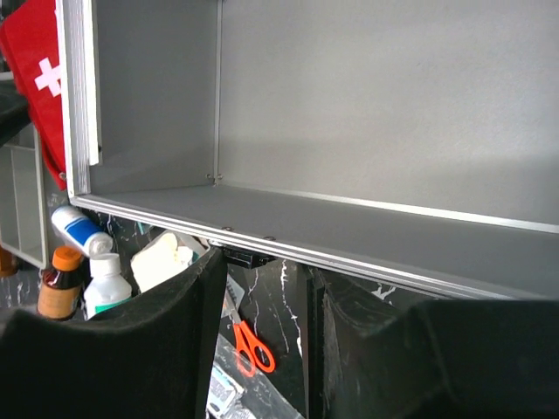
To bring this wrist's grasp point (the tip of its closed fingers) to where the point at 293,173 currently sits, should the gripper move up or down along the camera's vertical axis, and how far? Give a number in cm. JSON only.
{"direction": "up", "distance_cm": 4.5}

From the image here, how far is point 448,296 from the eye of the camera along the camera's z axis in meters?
0.10

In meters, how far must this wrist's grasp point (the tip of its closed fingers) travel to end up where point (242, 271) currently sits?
0.15

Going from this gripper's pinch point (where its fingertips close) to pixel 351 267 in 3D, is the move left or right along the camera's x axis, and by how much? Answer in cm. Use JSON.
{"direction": "right", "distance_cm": 3.2}

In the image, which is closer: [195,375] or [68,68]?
[195,375]

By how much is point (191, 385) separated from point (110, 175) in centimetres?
16.0

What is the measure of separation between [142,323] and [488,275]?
102 millimetres

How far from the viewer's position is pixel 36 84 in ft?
1.14

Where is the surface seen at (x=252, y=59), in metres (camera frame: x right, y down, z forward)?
(-0.020, -0.112, 0.251)

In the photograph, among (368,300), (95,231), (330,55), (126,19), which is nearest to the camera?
(368,300)

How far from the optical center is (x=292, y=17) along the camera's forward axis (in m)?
0.23

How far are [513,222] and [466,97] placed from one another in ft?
0.23

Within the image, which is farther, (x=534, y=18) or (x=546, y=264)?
(x=534, y=18)

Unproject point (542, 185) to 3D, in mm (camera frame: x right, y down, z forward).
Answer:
(131, -14, 169)

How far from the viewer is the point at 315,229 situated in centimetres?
15.1

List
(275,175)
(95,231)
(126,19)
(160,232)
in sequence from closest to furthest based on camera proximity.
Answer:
(126,19) → (275,175) → (160,232) → (95,231)

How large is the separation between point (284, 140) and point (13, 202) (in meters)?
0.47

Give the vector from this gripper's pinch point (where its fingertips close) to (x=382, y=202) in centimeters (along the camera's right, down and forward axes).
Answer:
(7.2, -2.3, 6.6)

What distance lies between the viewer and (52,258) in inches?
17.02

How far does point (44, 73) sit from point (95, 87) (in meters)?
0.22

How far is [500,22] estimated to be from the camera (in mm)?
169

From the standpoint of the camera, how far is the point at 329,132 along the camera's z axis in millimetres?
227

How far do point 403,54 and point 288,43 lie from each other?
8.0cm

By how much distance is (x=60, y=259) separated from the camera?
398 mm

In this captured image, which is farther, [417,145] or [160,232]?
[160,232]

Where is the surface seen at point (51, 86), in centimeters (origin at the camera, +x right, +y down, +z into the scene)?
(-23.1, -12.7, 34.2)

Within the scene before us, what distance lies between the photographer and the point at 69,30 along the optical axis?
17.8cm
